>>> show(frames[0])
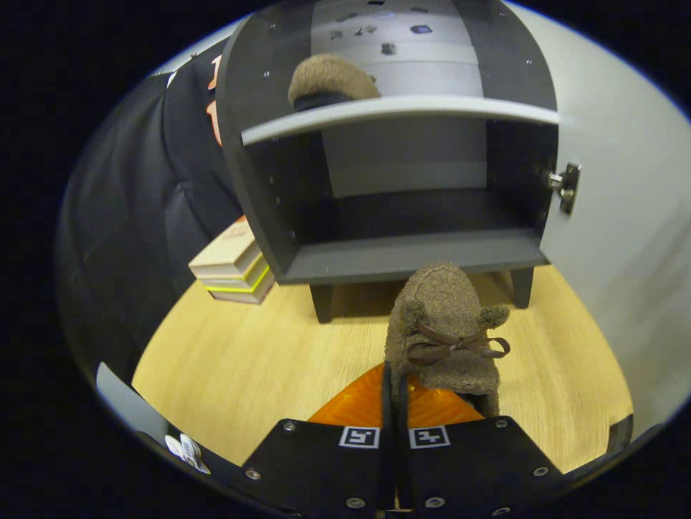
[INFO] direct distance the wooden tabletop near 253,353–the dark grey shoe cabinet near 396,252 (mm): 295
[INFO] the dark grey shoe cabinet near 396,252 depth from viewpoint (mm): 312
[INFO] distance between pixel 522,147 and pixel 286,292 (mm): 509
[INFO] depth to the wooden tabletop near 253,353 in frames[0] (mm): 343
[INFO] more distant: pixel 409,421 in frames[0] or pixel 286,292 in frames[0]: pixel 286,292 in frames[0]
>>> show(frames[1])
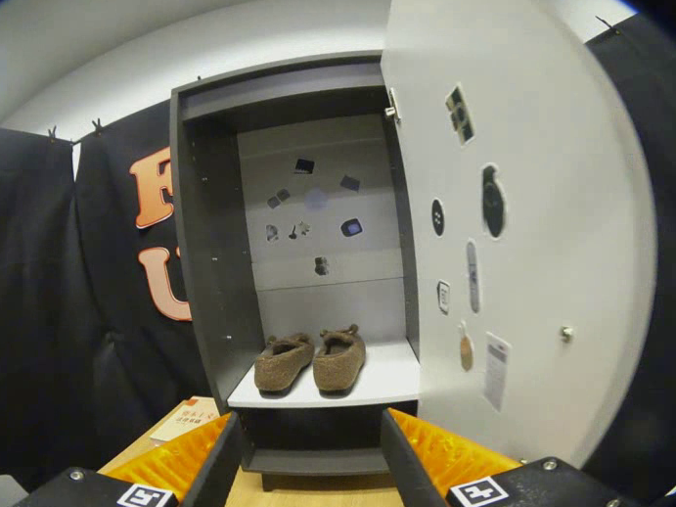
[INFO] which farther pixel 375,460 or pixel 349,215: pixel 349,215
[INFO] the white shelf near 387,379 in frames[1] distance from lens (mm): 527
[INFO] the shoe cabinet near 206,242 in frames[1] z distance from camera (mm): 527
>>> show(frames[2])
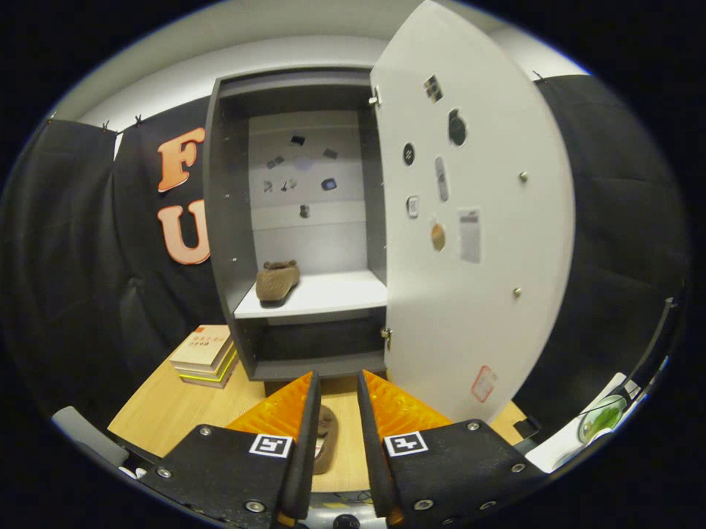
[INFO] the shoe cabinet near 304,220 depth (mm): 696
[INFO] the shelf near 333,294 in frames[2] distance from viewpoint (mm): 550
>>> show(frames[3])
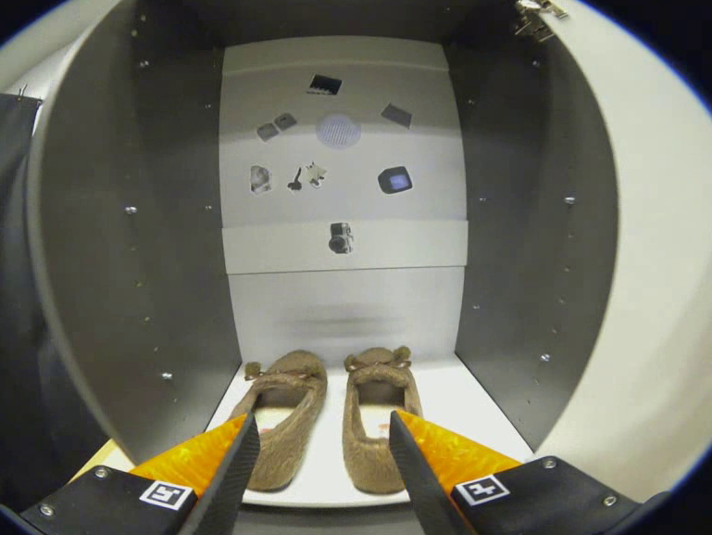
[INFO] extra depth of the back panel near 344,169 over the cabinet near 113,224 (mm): 221
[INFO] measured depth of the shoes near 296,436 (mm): 213
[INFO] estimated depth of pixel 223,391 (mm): 342
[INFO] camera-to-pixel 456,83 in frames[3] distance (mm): 355
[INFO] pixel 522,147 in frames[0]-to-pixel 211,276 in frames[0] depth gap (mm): 204
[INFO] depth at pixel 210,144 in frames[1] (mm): 571
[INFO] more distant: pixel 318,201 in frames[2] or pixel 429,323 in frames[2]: pixel 318,201 in frames[2]
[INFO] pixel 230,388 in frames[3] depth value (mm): 358
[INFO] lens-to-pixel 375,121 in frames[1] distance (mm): 721
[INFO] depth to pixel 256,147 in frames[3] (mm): 372
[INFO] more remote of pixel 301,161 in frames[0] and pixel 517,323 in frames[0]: pixel 301,161 in frames[0]
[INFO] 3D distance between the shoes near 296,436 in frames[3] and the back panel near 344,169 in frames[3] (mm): 362
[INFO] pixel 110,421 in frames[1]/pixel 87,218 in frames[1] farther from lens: pixel 87,218 in frames[1]
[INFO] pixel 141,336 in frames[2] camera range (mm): 713
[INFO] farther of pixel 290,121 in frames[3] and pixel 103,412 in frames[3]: pixel 290,121 in frames[3]
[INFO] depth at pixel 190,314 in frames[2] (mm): 884
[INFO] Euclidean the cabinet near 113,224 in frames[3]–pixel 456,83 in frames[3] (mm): 472
